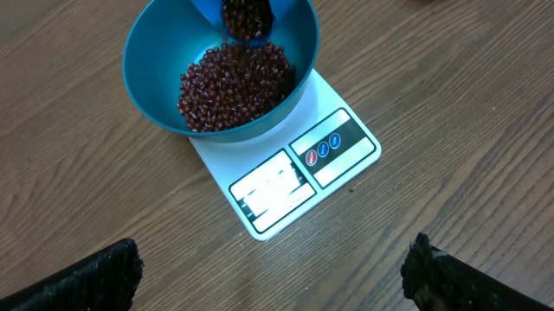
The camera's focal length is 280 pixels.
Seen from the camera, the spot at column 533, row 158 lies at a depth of 26.3 cm.
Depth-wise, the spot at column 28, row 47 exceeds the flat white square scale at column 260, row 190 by 13.3 cm.
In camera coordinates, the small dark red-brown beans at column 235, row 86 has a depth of 26.8 cm.
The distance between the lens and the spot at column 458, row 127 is 28.2 cm.
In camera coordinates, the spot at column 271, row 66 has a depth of 27.4 cm.
